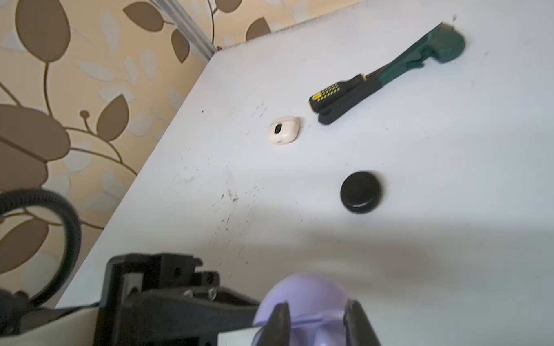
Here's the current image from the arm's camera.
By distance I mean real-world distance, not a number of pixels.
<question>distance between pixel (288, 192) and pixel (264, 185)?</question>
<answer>Around 5.1 centimetres, point to point.</answer>
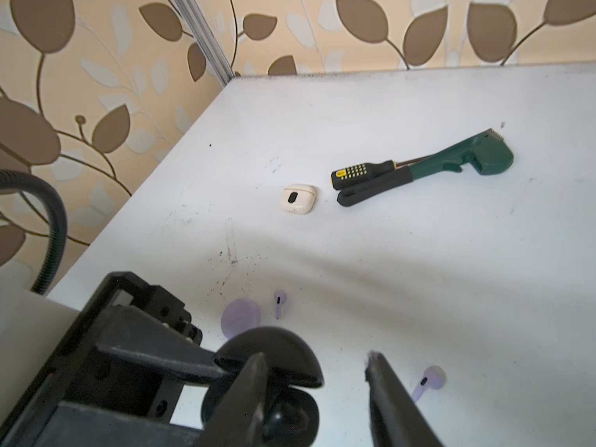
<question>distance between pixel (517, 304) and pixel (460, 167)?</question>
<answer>Around 17.0 centimetres, point to point.</answer>
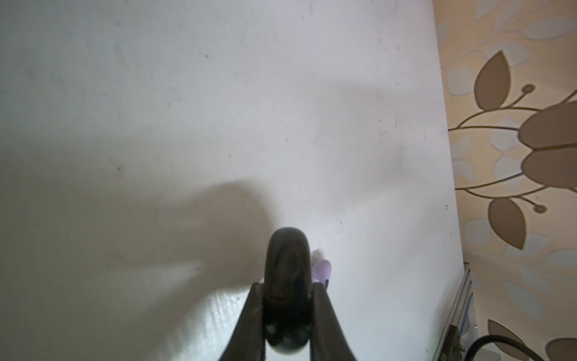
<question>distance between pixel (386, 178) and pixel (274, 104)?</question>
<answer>Around 17.2 centimetres, point to point.</answer>
